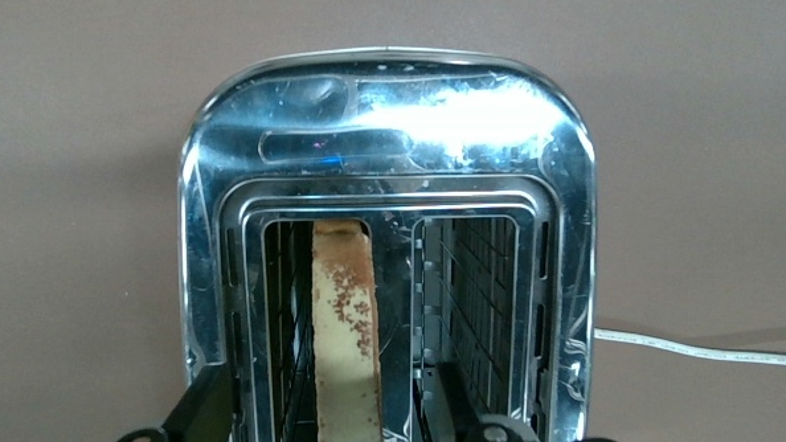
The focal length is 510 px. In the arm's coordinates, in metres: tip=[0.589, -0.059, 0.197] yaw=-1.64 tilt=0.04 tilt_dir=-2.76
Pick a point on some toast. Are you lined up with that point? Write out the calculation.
Toast: at (338, 440)
Going straight down, the gripper lands at: (332, 384)
Offset right in the image: about 0.002 m
Offset up in the image: about -0.006 m
Image right, in the arm's axes = (cos(yaw), sin(yaw)) = (cos(-1.64), sin(-1.64)) = (-0.069, -0.998)
Image up, in the arm's axes = (-sin(yaw), cos(yaw)) = (0.998, -0.069)
Move = offset right * image right + offset up * image up = 0.002 * (-0.069, -0.998) + (-0.006) * (0.998, -0.069) = (-0.006, -0.002) m
Target = tip + move = (0.589, -0.059) + (-0.006, -0.002) = (0.583, -0.061) m
Distance to move = sqrt((-0.006)^2 + (-0.002)^2) = 0.006 m
Lined up (within 0.02 m)? 0.006 < 0.02, so yes
